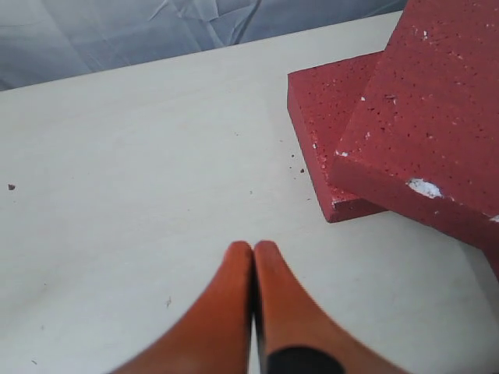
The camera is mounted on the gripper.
Input: From what the wrist cam shows, up or down to be dead-on the tilted brick seen at column 437, row 102?
Output: Needs to go up.
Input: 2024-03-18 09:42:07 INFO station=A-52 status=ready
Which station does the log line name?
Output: A-52
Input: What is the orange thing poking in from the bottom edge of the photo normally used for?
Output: gripping and picking up objects
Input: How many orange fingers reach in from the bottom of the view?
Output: two
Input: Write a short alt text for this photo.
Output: Worn dark red blocks, one resting at an angle on another, sit at the right of a pale surface.
Input: What is the depth gap between the gripper fingertips and the tilted brick seen at column 437, row 102, along the approach direction only? No need to be exact.
Output: Roughly 13 centimeters.
